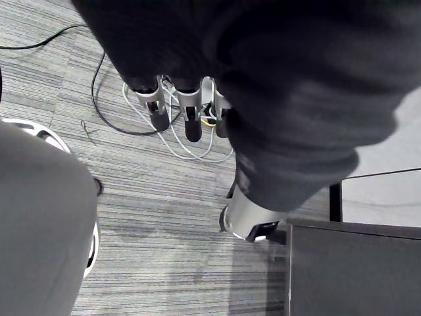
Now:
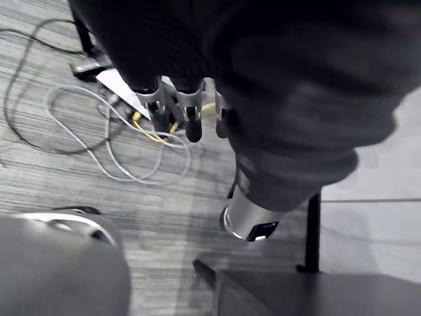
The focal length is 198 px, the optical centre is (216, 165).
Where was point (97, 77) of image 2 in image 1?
hidden
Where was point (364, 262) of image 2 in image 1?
[384, 223]
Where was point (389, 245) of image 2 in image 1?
[406, 206]
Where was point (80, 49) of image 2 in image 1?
hidden
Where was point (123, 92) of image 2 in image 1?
hidden
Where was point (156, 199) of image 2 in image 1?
[211, 174]
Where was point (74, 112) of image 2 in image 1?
hidden
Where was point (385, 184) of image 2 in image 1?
[400, 157]
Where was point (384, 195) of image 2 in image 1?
[399, 166]
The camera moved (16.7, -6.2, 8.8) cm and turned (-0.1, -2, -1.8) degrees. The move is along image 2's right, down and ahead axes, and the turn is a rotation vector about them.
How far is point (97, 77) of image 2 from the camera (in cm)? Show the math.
Match in image 1: hidden, so can't triangulate
Depth by eye: about 49.2 cm
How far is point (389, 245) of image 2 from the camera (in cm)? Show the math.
Match in image 1: (406, 206)
Lens distortion: small
Without the rotation = (406, 206) rotated by (0.1, 2, 1.8) degrees = (418, 213)
Parallax in y = 213 - 245 = -32 px
Pixels from centre = 213 - 165 = 48 px
Depth = (focal length * move down - pixels from centre * move ahead) / parallax = (198 * (-6.2) - 48 * 8.8) / (-32) = (-1227.6 - 422.4) / (-32) = -1650 / (-32) = 51.6 cm
